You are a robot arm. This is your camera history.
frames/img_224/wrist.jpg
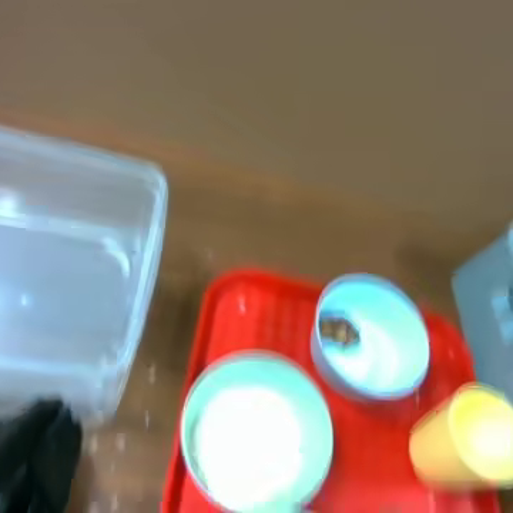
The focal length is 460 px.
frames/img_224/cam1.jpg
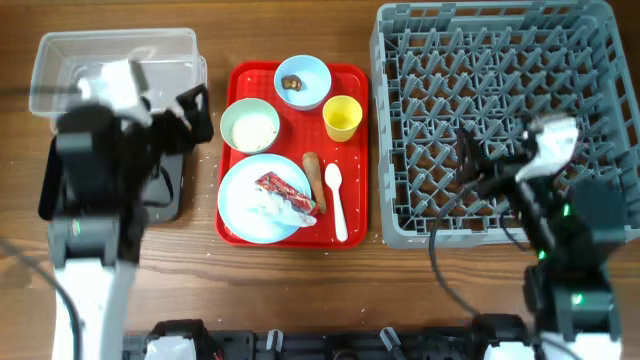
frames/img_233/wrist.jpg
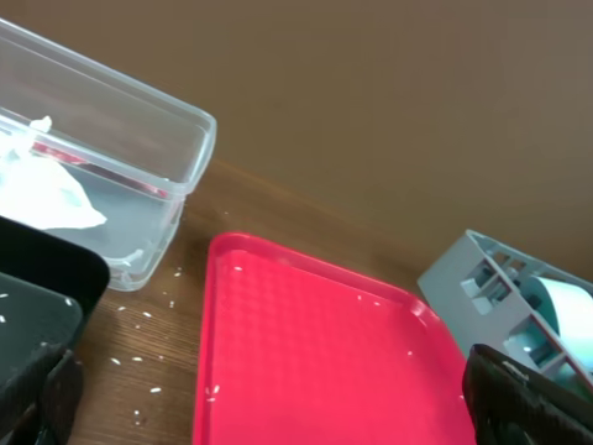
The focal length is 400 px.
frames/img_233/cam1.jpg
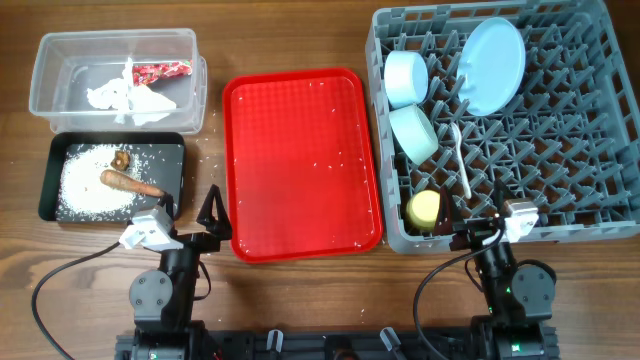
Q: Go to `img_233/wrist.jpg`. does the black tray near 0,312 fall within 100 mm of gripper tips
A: Nope
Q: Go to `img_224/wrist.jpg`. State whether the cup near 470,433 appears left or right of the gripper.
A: Should be right.
